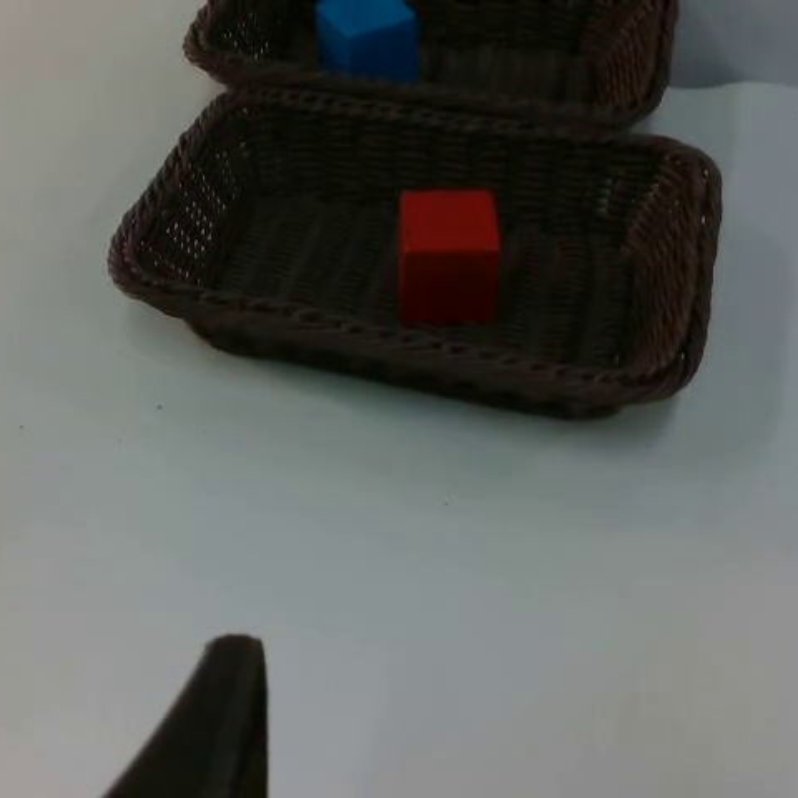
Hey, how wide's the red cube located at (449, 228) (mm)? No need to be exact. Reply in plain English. Around 49 millimeters across.
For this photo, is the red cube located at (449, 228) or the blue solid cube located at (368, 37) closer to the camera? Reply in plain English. The red cube is nearer the lens.
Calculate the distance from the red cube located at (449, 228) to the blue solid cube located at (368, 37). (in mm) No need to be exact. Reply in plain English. I'd say 189 millimeters.
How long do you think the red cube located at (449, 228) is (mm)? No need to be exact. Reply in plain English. It's about 69 millimeters long.
